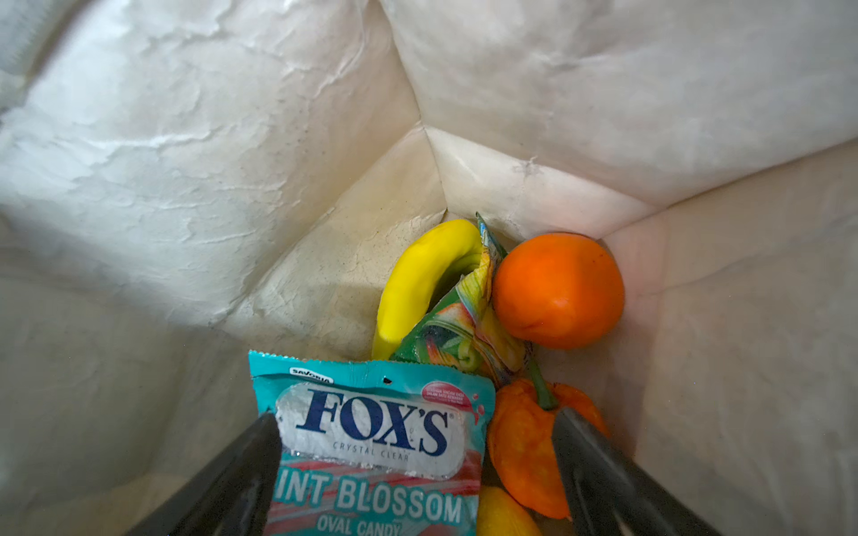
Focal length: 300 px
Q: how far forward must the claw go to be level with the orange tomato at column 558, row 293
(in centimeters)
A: about 8.7 cm
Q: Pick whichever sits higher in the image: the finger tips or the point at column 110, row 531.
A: the finger tips
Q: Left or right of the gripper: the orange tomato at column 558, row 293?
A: right
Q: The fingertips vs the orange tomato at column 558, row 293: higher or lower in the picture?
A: lower
